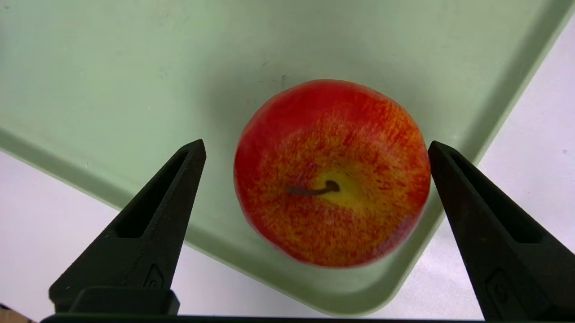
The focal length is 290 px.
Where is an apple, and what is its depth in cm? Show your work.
Position in the image: (332, 176)
Endpoints: (239, 142), (423, 204)
Size in the image = sqrt((423 - 239)^2 + (204 - 142)^2) = 194 px
Physical size: about 7.0 cm
Depth = focal length * physical size / size in the image = 290 * 7.0 / 194 = 10.5 cm
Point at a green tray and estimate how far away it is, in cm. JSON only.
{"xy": [136, 76], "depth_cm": 17.8}
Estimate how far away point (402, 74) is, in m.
0.152
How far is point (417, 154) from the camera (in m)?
0.097
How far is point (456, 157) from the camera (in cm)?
10.3
